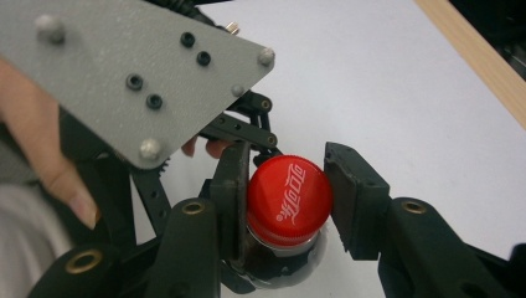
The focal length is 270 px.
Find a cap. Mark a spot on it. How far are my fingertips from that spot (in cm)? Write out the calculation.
Where the fingertips would meet: pixel (283, 164), depth ≈ 11.2 cm
Cap: pixel (288, 198), depth ≈ 8.6 cm
Forward = object depth − fingertip depth = 8.6 − 11.2 = -2.6 cm
Right of the fingertips ≈ -0.1 cm
Down from the fingertips ≈ 0.9 cm
Distance = √(forward² + right² + down²) = √((-2.6)² + (-0.1)² + 0.9²) = 2.8 cm
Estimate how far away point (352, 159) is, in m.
0.09
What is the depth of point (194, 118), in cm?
8.6
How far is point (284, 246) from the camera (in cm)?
8.8
